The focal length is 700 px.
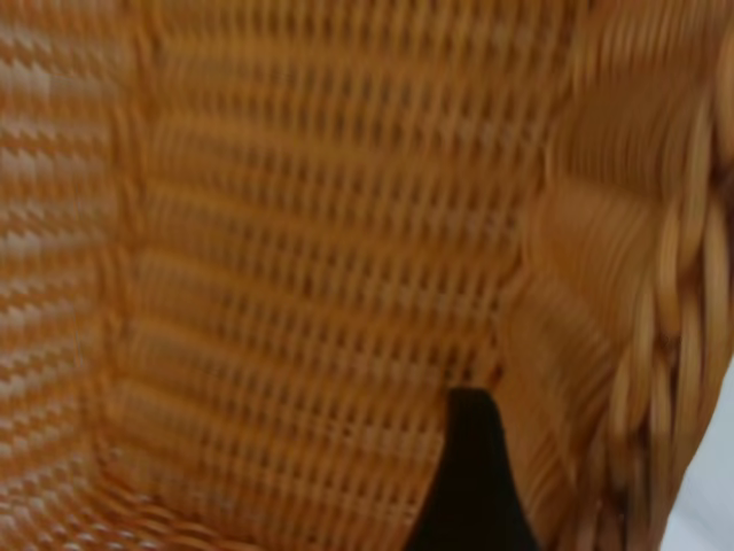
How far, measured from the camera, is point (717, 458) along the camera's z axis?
0.814 ft

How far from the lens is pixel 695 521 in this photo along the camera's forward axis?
0.25 meters

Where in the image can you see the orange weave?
(321, 230)
